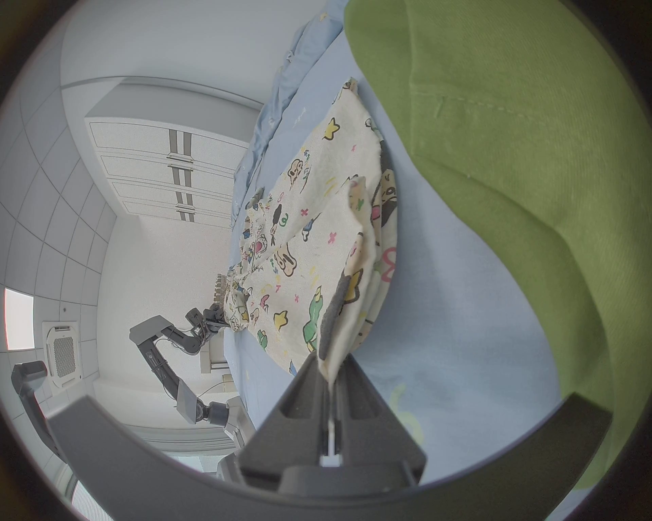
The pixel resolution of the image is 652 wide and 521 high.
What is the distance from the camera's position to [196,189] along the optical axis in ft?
4.840

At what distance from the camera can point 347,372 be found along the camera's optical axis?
65 millimetres

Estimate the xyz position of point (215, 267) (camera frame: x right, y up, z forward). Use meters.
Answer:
(-1.703, -0.105, 2.465)

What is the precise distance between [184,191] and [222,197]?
0.417m

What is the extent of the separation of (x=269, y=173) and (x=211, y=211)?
196.8cm

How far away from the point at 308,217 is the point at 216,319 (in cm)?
52.9

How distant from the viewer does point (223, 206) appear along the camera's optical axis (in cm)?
182.2

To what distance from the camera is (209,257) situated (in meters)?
2.440

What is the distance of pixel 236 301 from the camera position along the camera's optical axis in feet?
1.240

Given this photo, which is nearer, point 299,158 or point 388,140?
point 388,140

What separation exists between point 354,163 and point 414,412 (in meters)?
0.174

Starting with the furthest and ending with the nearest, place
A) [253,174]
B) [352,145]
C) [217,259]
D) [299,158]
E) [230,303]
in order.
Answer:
[217,259], [253,174], [230,303], [299,158], [352,145]

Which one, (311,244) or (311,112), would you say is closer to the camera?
(311,244)

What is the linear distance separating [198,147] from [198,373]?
3.321 metres

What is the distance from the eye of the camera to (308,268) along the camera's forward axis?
0.138 metres

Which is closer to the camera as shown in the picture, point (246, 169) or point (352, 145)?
point (352, 145)

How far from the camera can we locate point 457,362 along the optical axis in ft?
0.192

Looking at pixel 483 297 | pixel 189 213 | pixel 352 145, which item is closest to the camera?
pixel 483 297

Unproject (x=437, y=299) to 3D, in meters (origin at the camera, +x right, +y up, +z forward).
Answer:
(0.052, -0.018, 0.072)

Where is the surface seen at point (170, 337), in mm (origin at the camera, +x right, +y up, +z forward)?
(-508, -251, 431)

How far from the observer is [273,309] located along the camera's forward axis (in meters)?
0.176

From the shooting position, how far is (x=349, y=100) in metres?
0.125

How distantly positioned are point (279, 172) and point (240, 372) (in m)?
0.587
